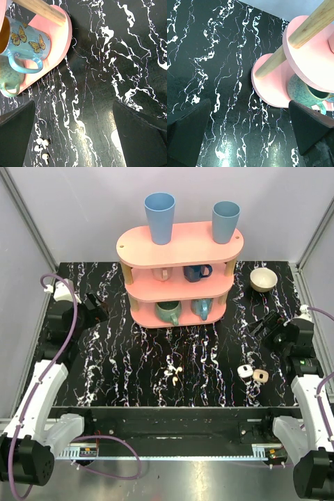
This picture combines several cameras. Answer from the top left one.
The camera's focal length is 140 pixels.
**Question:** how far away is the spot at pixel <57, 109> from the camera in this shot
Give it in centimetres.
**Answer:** 37.9 centimetres

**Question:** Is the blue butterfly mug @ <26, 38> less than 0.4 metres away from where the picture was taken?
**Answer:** yes

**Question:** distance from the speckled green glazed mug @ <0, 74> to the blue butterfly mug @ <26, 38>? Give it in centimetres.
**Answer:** 13.7 centimetres

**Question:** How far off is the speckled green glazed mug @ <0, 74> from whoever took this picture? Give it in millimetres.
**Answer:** 351 millimetres

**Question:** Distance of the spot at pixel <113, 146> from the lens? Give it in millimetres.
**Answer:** 287 millimetres

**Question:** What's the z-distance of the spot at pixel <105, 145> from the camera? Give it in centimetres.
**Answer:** 29.7 centimetres

